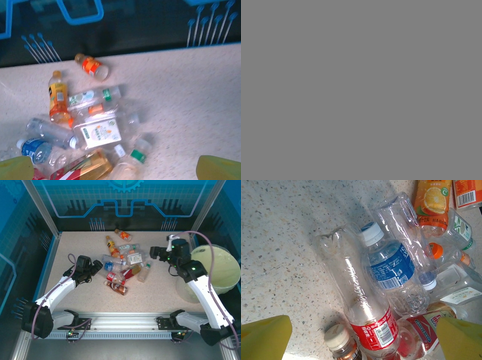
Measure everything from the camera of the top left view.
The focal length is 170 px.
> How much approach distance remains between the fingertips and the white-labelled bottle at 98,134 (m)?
Estimated 0.262 meters.
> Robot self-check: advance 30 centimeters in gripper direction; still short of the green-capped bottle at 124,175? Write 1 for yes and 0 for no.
0
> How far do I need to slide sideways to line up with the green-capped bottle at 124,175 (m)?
Should be 0.025 meters to the right.
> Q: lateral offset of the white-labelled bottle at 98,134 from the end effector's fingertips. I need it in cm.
I'd say 3.5 centimeters to the left.
